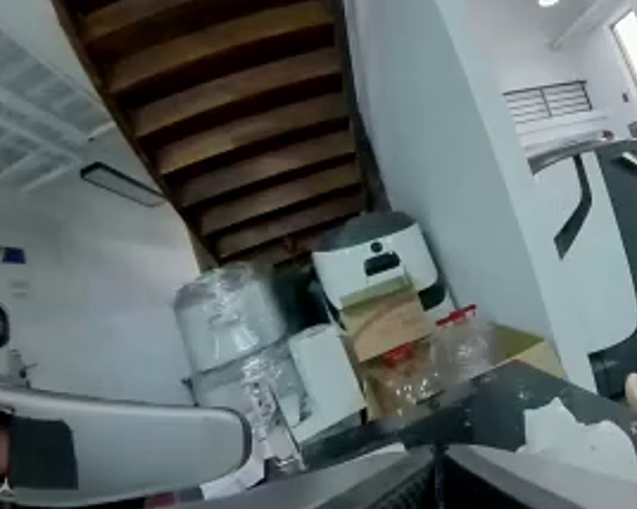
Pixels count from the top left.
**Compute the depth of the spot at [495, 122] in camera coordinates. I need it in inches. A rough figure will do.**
That's 36 in.

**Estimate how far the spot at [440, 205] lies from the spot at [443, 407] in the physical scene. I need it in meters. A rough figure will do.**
approx 1.10 m

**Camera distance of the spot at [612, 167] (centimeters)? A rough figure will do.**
108 cm from the camera.

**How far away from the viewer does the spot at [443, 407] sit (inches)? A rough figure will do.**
About 24 in.

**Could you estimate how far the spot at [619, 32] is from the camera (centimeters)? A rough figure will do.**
Roughly 432 cm from the viewpoint.

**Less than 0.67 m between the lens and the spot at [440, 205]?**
No

